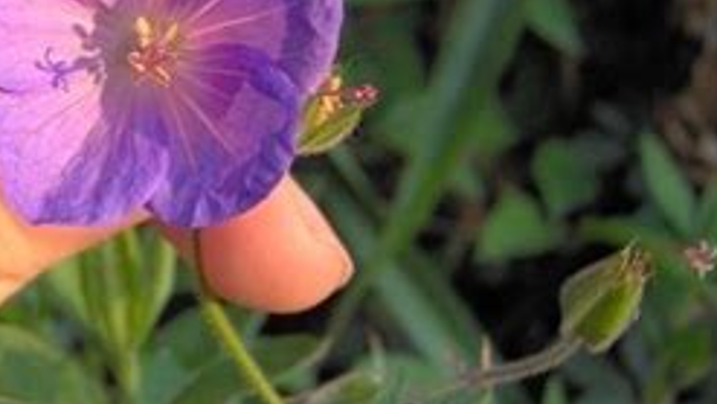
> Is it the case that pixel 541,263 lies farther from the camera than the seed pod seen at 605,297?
Yes
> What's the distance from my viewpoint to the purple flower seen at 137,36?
0.298 m
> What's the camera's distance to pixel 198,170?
0.276 m
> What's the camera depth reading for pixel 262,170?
0.267 m
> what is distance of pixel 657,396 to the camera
0.363 m
